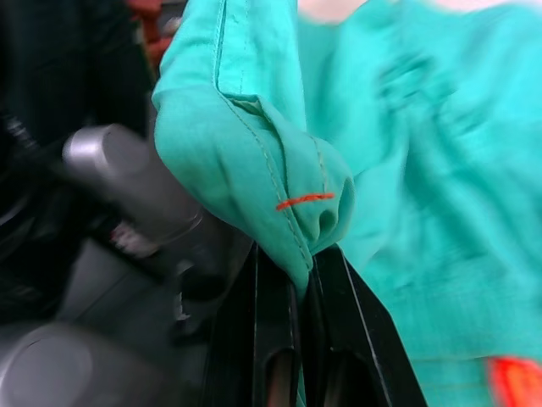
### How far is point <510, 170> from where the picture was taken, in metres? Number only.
0.167

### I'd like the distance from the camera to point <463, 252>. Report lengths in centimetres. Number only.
13.5

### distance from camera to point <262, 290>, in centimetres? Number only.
6.3

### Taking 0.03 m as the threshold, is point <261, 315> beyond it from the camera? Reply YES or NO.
YES

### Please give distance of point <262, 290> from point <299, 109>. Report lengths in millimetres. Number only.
70

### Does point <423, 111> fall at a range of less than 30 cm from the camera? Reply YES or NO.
YES

